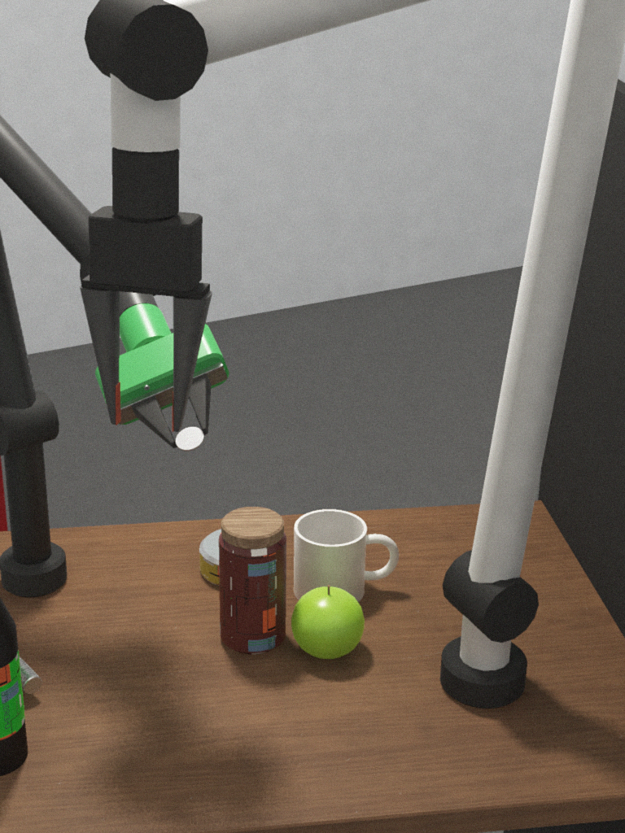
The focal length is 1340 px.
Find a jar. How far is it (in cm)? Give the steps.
Location: (252, 580)
Opposite edges: (252, 507), (252, 653)
Size in pixels = 653 - 507 = 146 px
Real size ~ 15.0 cm
Distance from the camera = focal length * real size / size in pixels = 1340 * 15.0 / 146 = 137.7 cm
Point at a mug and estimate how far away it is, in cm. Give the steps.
Location: (335, 559)
Opposite edges: (293, 554), (397, 557)
Size in pixels = sqrt((397 - 293)**2 + (557 - 554)**2) = 104 px
Real size ~ 11.5 cm
Distance from the camera = focal length * real size / size in pixels = 1340 * 11.5 / 104 = 148.2 cm
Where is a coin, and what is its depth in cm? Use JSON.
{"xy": [190, 438], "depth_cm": 115.4}
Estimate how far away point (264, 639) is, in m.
1.365
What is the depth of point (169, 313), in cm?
421.6
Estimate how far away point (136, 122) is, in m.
0.925
